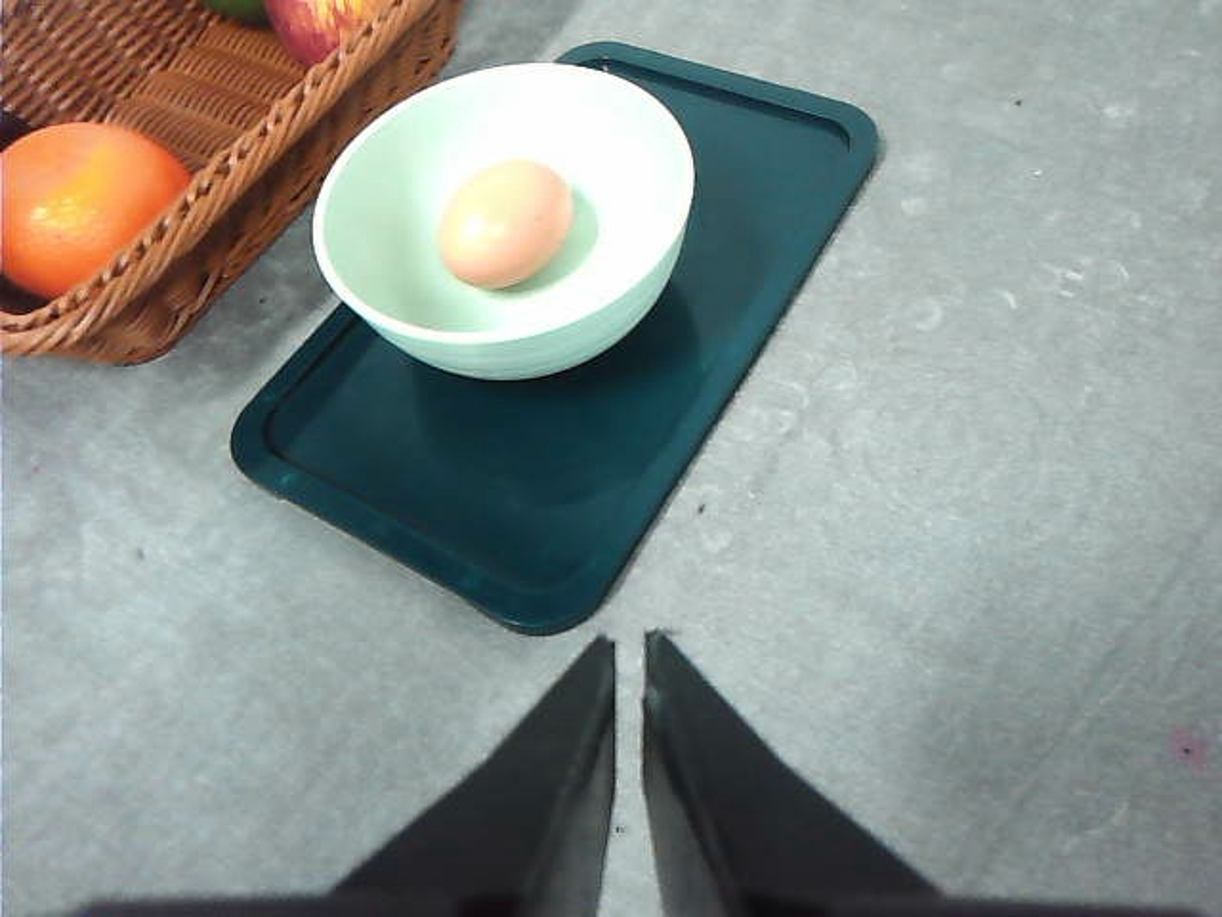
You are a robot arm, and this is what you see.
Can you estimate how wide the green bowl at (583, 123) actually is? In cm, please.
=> Approximately 12.4 cm.
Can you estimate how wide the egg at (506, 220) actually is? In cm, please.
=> Approximately 5.3 cm.
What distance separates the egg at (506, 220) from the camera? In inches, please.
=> The depth is 12.4 in.
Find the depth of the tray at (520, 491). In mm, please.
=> I'd say 309 mm.
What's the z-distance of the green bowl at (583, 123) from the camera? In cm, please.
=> That's 33.0 cm.
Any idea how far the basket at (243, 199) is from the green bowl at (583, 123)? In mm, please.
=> Estimated: 143 mm.
